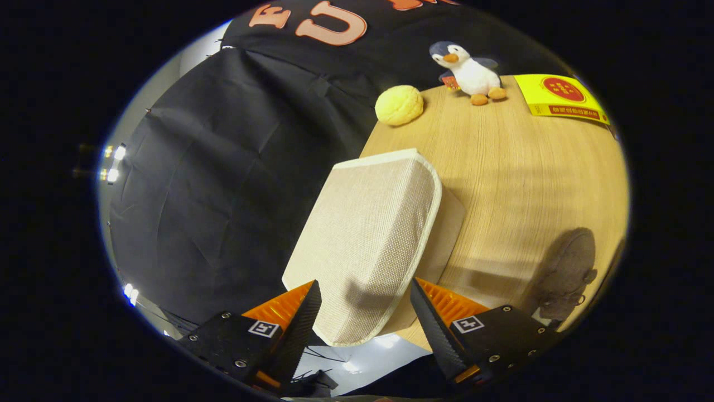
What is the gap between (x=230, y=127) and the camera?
1.964 ft

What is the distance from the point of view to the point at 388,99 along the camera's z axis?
1.572ft

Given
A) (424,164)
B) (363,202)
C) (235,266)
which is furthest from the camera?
(235,266)

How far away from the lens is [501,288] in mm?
184

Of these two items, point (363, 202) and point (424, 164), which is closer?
point (424, 164)

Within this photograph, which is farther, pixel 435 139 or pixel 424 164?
pixel 435 139

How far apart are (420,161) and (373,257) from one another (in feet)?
0.409

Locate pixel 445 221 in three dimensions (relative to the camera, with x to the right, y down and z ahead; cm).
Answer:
(11.7, 2.2, 23.8)

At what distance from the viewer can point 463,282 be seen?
237 millimetres

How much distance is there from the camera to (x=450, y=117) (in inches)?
15.97

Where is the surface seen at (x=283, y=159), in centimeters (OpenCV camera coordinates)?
(-36.6, -26.1, 76.8)

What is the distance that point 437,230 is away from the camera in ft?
0.740

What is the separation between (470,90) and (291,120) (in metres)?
0.798

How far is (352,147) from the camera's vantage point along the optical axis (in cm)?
100.2

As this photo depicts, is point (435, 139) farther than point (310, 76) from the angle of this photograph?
No

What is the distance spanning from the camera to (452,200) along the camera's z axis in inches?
9.61

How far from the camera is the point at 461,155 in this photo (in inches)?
13.54

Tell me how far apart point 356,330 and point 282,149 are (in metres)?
0.851

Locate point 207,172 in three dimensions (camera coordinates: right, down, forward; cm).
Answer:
(-65.9, -17.4, 55.8)

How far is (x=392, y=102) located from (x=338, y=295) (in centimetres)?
58.1

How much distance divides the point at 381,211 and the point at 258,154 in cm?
76.0

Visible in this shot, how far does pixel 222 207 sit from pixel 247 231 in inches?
6.55

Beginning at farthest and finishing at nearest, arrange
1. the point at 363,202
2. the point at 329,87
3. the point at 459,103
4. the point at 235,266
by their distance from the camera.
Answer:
the point at 329,87
the point at 235,266
the point at 459,103
the point at 363,202
